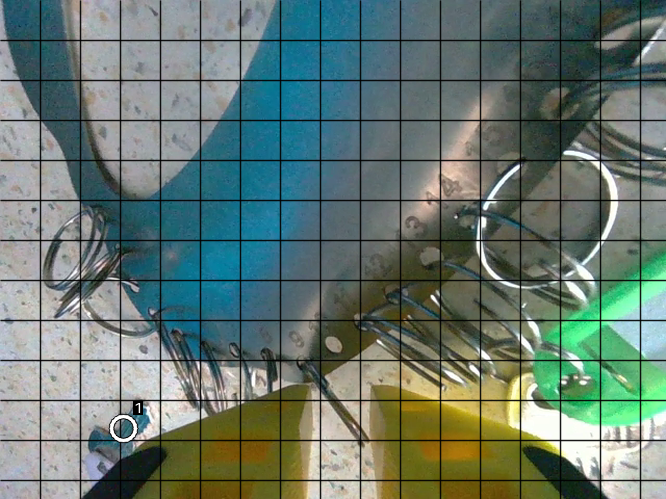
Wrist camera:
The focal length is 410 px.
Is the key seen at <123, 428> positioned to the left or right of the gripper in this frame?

left

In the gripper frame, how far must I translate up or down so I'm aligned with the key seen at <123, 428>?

down 1.9 in

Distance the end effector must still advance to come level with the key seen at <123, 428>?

around 1.3 in

